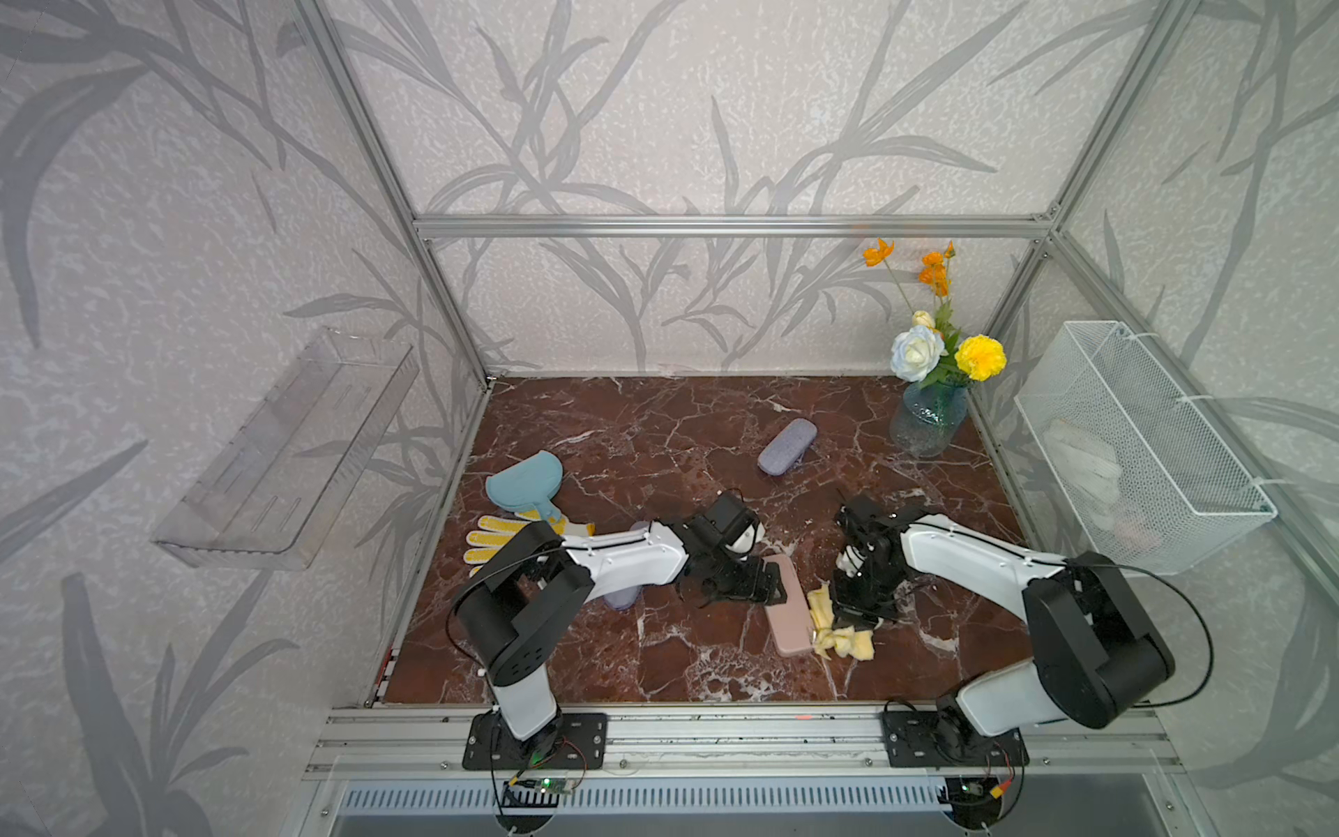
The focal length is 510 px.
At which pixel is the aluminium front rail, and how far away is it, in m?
(642, 744), 0.768 m
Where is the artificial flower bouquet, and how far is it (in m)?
(952, 364), 0.862 m
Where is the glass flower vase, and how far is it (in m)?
(927, 416), 1.009 m
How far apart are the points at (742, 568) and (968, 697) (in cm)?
32.9
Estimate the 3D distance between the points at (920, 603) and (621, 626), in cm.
51.4
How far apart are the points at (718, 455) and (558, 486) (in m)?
0.332
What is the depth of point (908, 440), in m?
1.113
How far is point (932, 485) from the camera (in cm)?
104.2
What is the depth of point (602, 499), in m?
1.021
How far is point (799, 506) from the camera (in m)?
1.013
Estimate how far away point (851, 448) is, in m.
1.100
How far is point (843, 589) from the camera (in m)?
0.789
